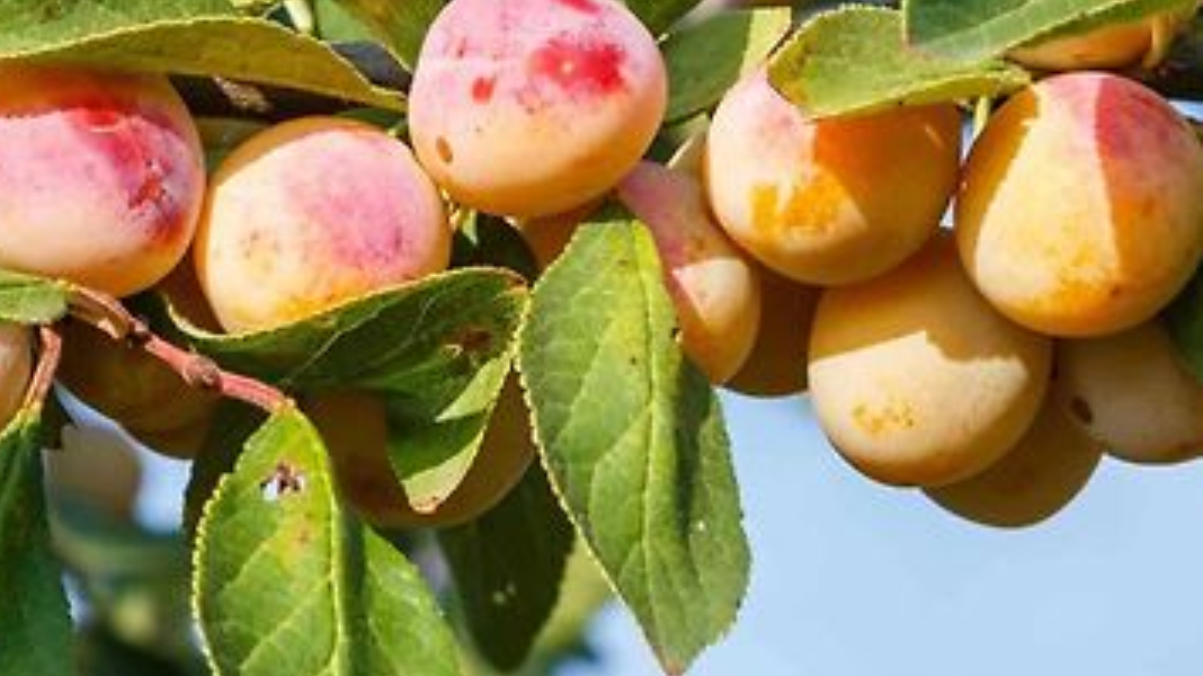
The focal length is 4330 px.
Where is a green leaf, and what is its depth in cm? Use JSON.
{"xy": [119, 18], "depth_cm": 49.7}
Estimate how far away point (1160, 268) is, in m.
0.50
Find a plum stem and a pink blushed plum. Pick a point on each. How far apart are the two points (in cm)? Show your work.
Plum stem: pixel (174, 353), depth ≈ 50.3 cm
Pink blushed plum: pixel (72, 174), depth ≈ 49.5 cm
Gap in the image plane ≈ 2.4 cm
Depth gap = 50.3 - 49.5 = 0.8 cm
Straight-line distance = sqrt(gap in the image plane^2 + depth gap^2) = sqrt(2.4^2 + 0.8^2) = 2.5 cm
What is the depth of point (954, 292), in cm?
52.5
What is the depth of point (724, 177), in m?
0.51
